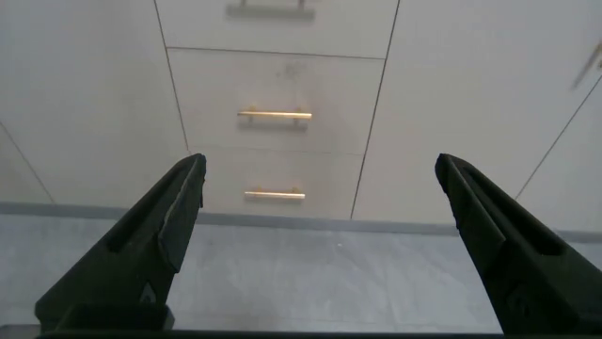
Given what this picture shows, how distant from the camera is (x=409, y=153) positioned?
2.413ft

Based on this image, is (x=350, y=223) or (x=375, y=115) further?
(x=350, y=223)

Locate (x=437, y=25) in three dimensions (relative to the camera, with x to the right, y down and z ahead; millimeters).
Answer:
(249, -255, 545)

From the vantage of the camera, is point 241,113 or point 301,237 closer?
point 241,113

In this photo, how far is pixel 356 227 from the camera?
0.946 metres

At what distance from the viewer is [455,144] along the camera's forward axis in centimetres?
71.9

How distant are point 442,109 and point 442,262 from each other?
1.541ft

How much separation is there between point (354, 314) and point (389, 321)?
0.296 feet

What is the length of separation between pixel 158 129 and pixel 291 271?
504 mm

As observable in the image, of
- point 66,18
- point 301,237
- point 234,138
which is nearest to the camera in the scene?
point 66,18

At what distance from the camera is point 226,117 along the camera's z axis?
2.189ft

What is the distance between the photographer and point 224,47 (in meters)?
0.567

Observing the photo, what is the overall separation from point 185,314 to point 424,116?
750 mm

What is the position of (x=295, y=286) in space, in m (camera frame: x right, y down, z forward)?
(-0.007, 0.318, 0.824)

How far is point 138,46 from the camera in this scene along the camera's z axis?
565 mm

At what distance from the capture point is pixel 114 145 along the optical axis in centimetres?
72.9

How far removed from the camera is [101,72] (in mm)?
603

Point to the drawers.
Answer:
(273, 89)
